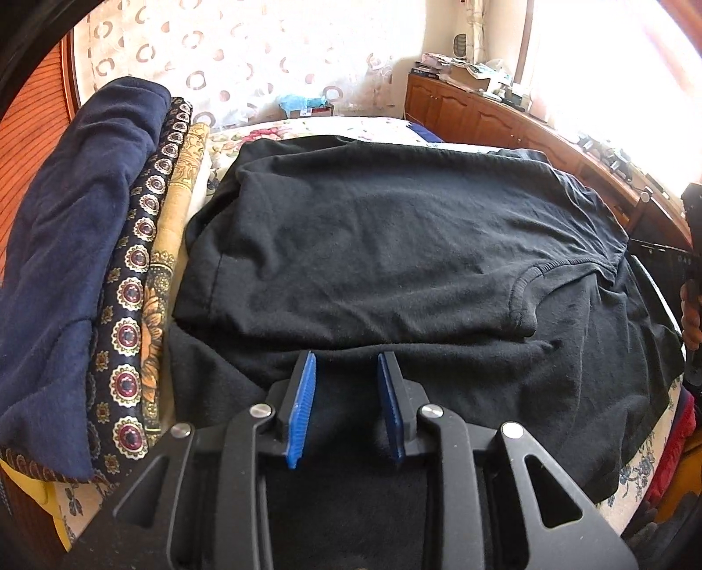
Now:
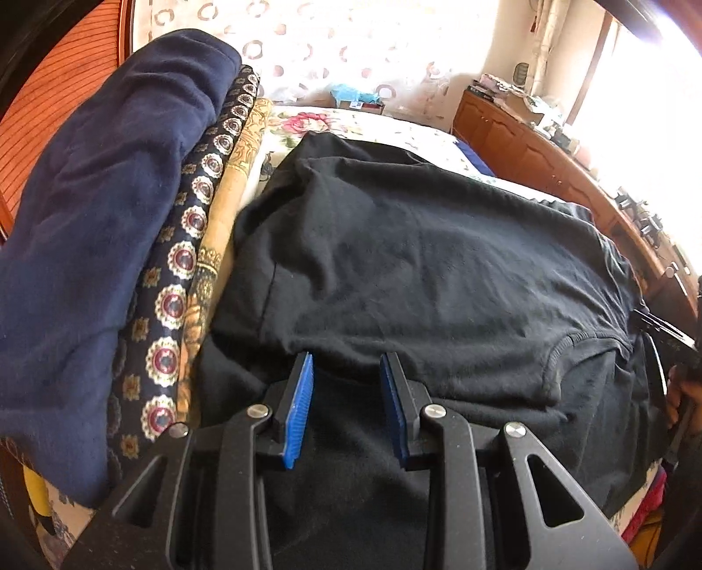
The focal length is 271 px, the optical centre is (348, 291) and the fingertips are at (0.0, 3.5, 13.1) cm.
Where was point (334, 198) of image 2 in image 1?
[270, 191]
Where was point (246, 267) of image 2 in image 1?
[195, 261]
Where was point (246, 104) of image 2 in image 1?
[180, 130]
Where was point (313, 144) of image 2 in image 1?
[250, 151]
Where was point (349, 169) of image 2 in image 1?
[283, 163]
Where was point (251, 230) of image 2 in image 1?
[198, 233]
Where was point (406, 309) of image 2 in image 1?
[347, 269]
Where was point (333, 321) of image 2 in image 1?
[279, 293]
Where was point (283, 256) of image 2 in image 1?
[226, 246]
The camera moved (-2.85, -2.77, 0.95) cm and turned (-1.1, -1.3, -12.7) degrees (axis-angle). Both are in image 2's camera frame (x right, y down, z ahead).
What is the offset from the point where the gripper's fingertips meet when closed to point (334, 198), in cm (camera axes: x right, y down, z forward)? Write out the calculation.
Match in image 1: (270, 191)
Lens distortion: too large to triangulate
Depth: about 18.5 cm
Right of the camera: about -1.0 cm
Down from the camera: about -6.6 cm
From the fingertips = (right, down, depth) - fingertips = (-1.0, -6.6, 18.5) - (0.0, 3.5, 13.1) = (-1.0, -10.1, 5.4) cm
Between the fingers? no
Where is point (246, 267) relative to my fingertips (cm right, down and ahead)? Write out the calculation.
Match in image 1: (195, 261)
Lens distortion: too large to triangulate
Depth: about 13.8 cm
Right of the camera: about -5.5 cm
Down from the camera: about -1.3 cm
From the fingertips = (right, down, depth) - fingertips = (-5.5, -1.3, 13.8) - (0.0, 3.5, 13.1) = (-5.5, -4.8, 0.7) cm
Between the fingers? no
